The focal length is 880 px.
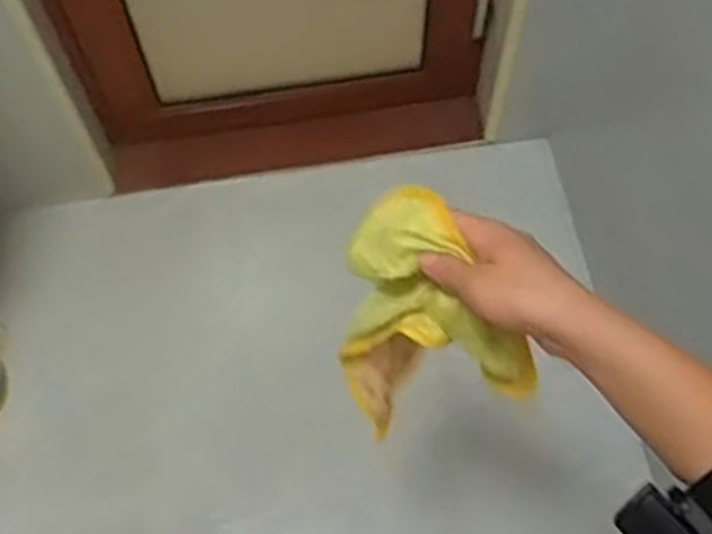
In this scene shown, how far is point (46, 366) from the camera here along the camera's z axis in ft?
4.664

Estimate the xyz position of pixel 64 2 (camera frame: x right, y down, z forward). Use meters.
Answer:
(-0.417, -0.378, 1.277)

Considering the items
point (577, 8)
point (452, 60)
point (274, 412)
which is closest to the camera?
point (577, 8)

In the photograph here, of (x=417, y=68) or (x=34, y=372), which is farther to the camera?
(x=417, y=68)

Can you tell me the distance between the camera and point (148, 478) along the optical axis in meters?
1.333

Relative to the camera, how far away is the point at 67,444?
4.479ft

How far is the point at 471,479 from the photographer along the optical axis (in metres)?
1.363

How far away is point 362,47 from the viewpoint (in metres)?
1.535

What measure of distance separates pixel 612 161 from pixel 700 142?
203mm

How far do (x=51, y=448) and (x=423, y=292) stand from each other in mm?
977

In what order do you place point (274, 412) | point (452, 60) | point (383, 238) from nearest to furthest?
point (383, 238) < point (274, 412) < point (452, 60)

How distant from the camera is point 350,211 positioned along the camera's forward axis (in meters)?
1.574

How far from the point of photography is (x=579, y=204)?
1.472 meters

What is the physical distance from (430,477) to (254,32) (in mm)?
782

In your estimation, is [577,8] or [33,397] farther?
[33,397]

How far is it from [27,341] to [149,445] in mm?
281

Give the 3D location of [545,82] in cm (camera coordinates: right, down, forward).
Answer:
(30.7, -29.7, 142.5)

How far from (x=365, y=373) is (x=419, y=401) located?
697 millimetres

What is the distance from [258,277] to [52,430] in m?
0.404

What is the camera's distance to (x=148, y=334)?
1414 mm

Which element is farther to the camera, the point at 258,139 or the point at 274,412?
the point at 258,139

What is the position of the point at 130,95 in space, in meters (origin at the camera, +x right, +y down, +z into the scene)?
(-0.382, -0.290, 1.503)

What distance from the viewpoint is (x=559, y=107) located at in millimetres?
1445
